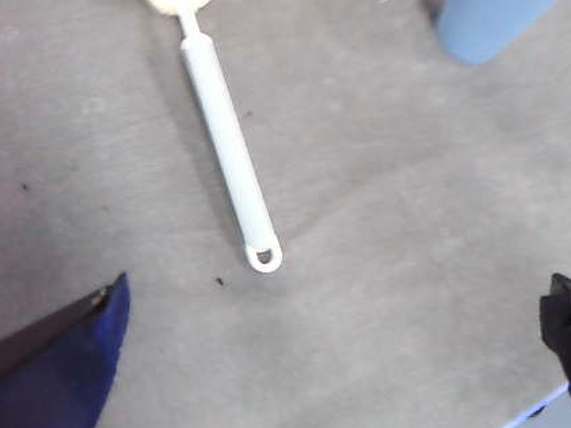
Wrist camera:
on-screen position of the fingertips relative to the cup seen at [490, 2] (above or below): below
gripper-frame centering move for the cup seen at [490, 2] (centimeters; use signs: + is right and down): [+10.6, -3.3]
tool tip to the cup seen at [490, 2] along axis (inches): 13.2
